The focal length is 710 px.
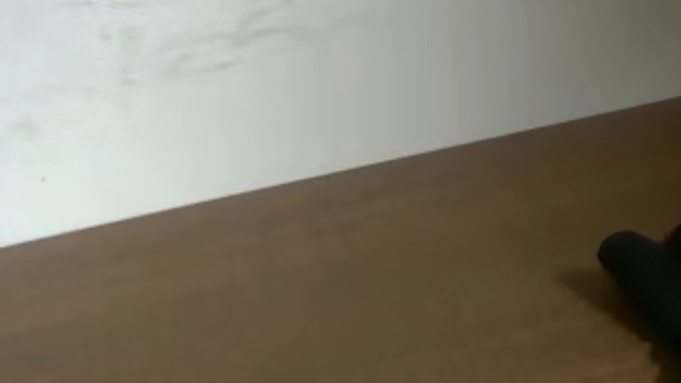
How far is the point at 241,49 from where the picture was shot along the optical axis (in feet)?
1.93

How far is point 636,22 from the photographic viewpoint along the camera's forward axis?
681mm

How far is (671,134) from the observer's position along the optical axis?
64.4 cm

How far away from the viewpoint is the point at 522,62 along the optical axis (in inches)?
26.15

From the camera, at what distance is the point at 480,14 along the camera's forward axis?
0.64 meters

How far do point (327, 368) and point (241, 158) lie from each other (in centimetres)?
27.4

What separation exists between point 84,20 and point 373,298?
1.022 ft

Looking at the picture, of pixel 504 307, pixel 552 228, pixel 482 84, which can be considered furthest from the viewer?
pixel 482 84

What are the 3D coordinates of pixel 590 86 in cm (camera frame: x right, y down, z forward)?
(22.9, -9.6, 69.2)

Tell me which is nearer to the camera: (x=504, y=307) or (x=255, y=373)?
(x=255, y=373)

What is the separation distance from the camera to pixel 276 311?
0.45 meters

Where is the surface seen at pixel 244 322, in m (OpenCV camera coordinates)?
(-0.062, 0.084, 0.445)

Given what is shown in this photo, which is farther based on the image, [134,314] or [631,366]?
[134,314]

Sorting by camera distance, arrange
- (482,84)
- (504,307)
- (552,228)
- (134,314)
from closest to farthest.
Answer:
(504,307) → (134,314) → (552,228) → (482,84)

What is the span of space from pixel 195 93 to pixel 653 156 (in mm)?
378

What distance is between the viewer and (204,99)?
59.6 cm

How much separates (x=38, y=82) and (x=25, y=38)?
3.5cm

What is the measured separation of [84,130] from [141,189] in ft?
0.23

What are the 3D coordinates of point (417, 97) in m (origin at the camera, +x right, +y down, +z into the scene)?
(0.066, -0.082, 0.648)

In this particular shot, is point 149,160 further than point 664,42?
No

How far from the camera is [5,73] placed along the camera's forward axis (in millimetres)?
543

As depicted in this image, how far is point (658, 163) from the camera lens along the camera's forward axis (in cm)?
59.1

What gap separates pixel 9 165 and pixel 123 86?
0.12m
